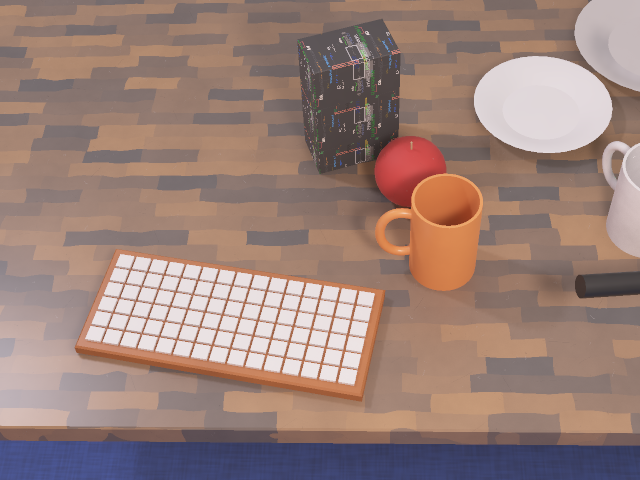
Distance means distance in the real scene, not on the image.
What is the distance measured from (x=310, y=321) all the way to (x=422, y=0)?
54.3 centimetres

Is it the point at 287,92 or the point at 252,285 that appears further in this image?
the point at 287,92

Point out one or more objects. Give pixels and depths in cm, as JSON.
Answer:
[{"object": "box", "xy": [349, 94], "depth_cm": 114.0}, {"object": "plate", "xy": [543, 104], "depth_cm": 127.4}]

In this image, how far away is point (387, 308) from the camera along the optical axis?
3.629 ft

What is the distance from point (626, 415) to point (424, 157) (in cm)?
34.1

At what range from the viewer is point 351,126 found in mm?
1180

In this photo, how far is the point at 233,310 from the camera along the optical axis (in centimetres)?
109.2

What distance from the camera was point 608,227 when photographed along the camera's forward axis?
3.771 ft

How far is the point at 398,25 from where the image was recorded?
138.0cm

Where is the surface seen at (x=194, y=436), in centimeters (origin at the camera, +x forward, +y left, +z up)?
(104.1, 12.5, -19.5)

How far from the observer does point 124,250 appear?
45.34 inches

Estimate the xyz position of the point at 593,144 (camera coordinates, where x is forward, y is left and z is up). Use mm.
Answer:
(1236, -323, 113)

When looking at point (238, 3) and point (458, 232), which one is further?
point (238, 3)

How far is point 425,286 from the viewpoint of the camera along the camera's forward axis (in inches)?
44.12

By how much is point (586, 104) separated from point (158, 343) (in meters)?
0.589

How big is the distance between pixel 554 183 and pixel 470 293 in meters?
0.186

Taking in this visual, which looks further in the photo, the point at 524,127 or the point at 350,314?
the point at 524,127

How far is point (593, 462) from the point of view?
1.729 meters
